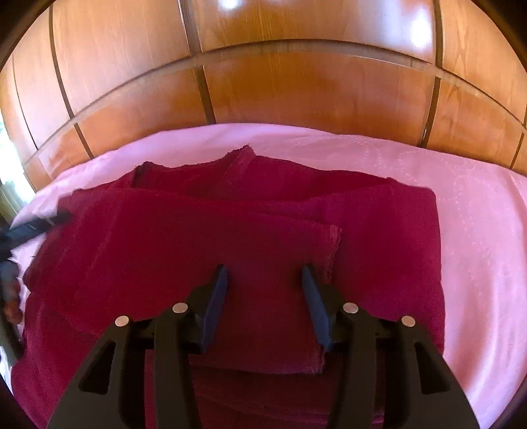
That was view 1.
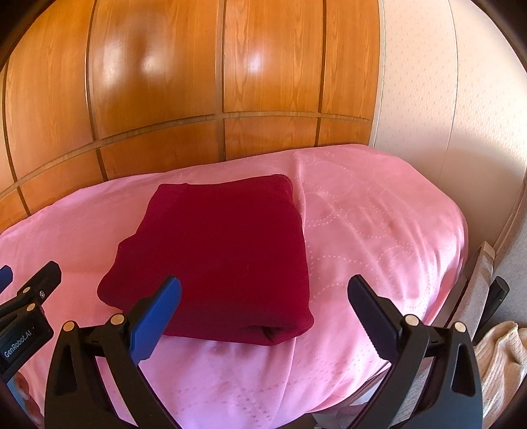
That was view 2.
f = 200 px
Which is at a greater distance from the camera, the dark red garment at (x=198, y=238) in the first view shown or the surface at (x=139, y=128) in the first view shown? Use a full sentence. Of the two, the dark red garment at (x=198, y=238) in the first view shown and the surface at (x=139, y=128) in the first view shown, the farther is the surface at (x=139, y=128) in the first view shown.
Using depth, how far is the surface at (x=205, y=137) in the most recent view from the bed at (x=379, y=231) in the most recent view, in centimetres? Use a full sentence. The distance of the surface at (x=205, y=137) in the most recent view from the bed at (x=379, y=231) in the most recent view is about 50.2 cm.
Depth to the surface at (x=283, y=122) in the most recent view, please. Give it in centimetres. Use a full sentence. Measured from the camera, the surface at (x=283, y=122) in the most recent view is 60.0 cm away.
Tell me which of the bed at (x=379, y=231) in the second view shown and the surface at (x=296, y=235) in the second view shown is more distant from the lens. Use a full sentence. Of the bed at (x=379, y=231) in the second view shown and the surface at (x=296, y=235) in the second view shown, the one farther from the camera is the bed at (x=379, y=231) in the second view shown.
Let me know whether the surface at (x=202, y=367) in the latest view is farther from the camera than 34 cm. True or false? False
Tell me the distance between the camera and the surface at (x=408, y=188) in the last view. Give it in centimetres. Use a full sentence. Looking through the camera, the surface at (x=408, y=188) in the last view is about 46.6 cm away.
